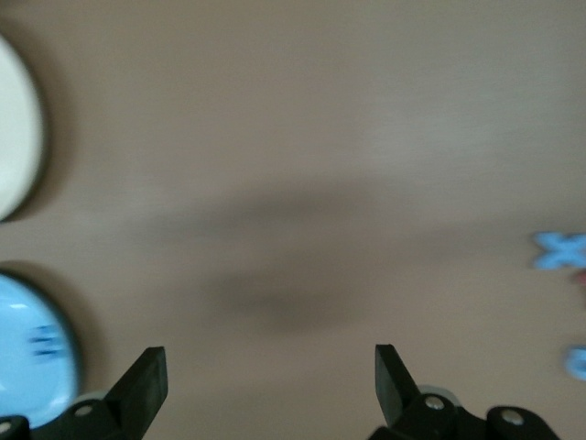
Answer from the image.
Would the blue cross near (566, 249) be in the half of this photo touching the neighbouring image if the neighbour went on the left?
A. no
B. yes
A
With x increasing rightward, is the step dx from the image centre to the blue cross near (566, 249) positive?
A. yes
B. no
A
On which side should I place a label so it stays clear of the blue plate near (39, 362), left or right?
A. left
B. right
B
